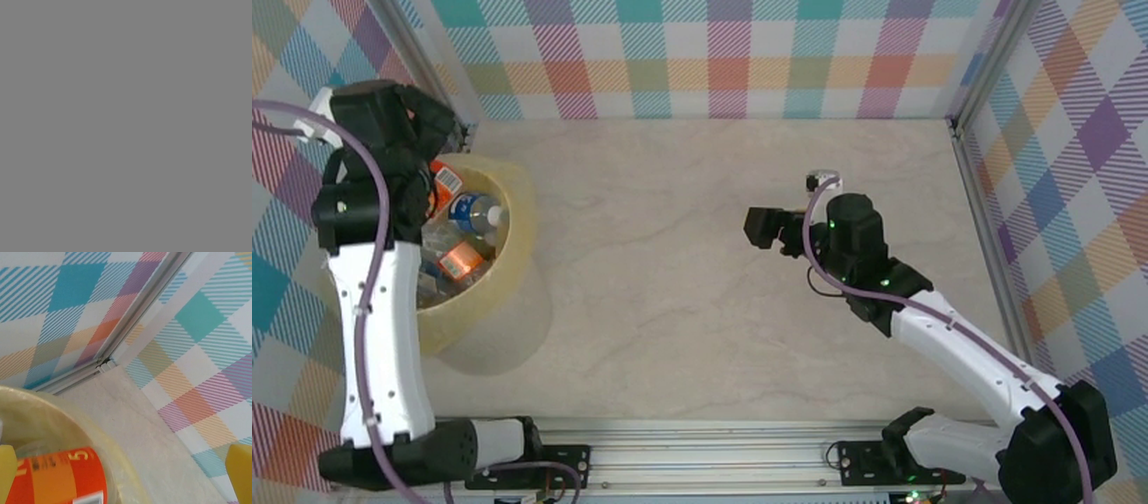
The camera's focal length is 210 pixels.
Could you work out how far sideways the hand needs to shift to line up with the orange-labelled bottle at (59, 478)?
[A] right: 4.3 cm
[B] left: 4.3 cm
B
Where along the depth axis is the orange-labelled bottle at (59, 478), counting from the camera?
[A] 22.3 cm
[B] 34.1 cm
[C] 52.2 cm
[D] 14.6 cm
D
